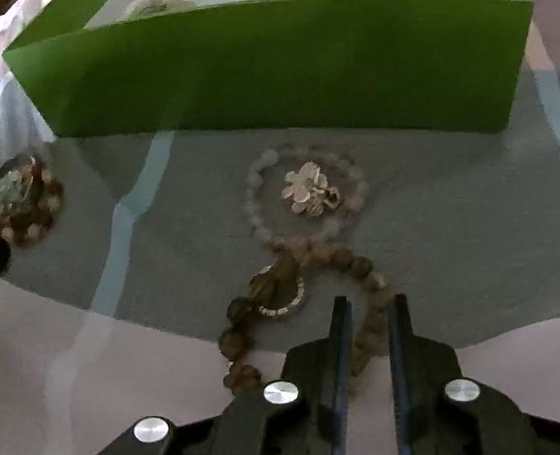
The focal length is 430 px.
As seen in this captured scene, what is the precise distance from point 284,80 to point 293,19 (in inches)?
1.30

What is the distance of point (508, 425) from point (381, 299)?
0.305 ft

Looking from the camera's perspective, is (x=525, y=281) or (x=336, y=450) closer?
(x=336, y=450)

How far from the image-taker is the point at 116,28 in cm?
17.2

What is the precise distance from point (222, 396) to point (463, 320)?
9.2 centimetres

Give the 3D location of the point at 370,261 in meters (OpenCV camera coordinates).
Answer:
(0.035, 0.013, 0.163)

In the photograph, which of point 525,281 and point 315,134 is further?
point 315,134

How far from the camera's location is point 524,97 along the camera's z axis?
19.1cm

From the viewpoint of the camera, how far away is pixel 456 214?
165mm

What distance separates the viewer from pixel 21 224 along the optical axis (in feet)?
0.706

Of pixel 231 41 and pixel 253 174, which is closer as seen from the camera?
pixel 231 41

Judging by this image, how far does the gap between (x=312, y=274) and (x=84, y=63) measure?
0.156 metres

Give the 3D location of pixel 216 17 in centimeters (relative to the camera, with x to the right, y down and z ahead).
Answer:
(-2.9, -8.4, 15.9)

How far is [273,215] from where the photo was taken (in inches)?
7.25

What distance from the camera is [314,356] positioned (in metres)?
0.098

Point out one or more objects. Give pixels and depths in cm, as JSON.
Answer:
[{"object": "shiny metallic flower charm", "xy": [309, 187], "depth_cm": 17.5}, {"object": "green box", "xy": [281, 75], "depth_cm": 18.1}]

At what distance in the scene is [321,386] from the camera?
8.7 centimetres

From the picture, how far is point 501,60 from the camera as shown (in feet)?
0.481
